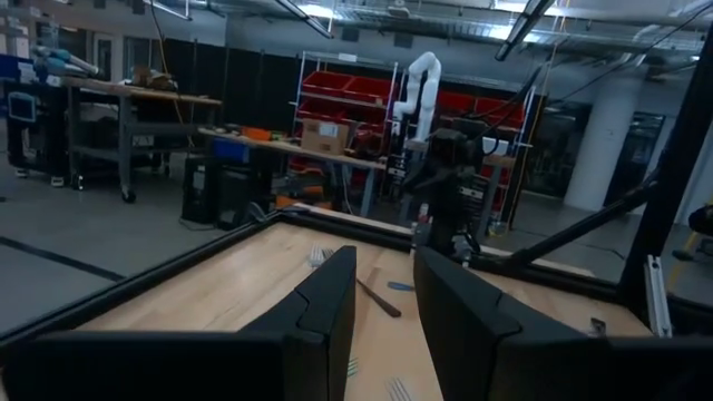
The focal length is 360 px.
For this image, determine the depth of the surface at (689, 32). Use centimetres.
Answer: 393.0 cm
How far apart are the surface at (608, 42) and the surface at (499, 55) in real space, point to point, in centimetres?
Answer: 122.5 cm
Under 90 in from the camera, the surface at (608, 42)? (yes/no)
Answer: no
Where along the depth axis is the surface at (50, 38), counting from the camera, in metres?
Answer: 4.089 m
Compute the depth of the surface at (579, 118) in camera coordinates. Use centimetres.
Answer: 479.3 cm
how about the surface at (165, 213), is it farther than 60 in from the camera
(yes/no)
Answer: yes
